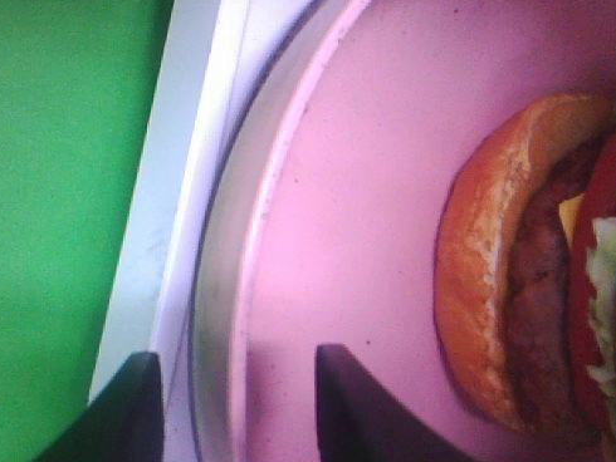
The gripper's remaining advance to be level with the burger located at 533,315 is 0.061 m.
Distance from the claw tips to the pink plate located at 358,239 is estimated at 0.083 m.
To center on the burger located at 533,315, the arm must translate right.
